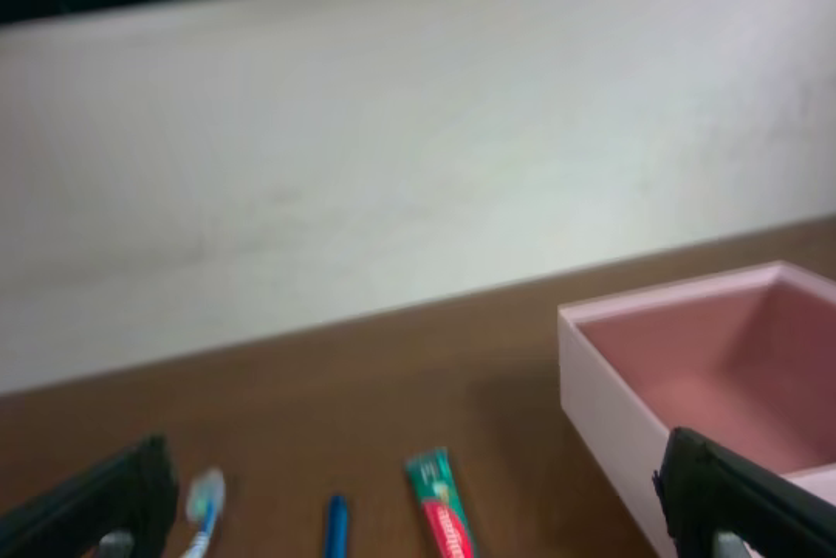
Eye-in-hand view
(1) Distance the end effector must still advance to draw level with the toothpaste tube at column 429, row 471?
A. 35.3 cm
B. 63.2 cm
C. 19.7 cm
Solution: C
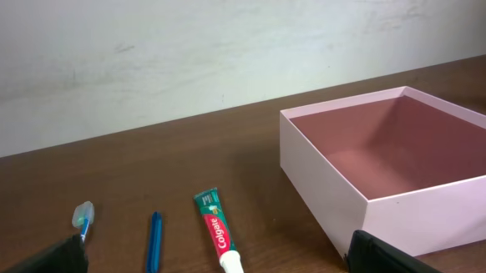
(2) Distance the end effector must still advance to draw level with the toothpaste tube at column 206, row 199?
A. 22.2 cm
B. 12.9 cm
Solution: A
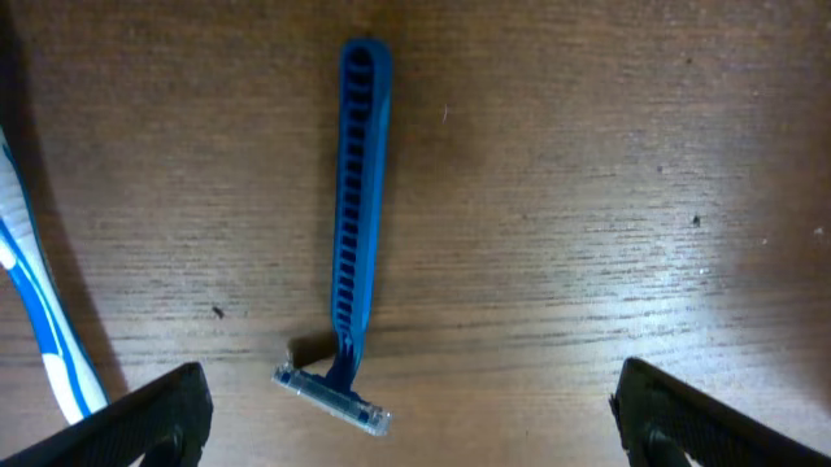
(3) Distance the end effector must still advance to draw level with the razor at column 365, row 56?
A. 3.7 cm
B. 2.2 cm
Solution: A
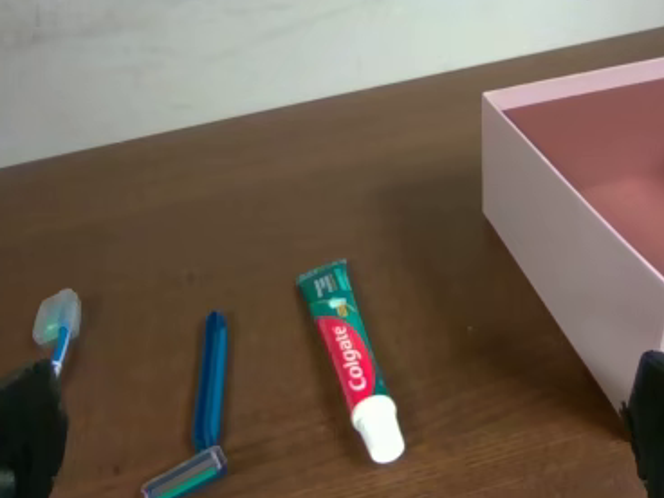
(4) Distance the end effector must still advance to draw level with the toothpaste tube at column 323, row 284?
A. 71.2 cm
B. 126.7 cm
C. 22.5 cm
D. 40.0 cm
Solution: C
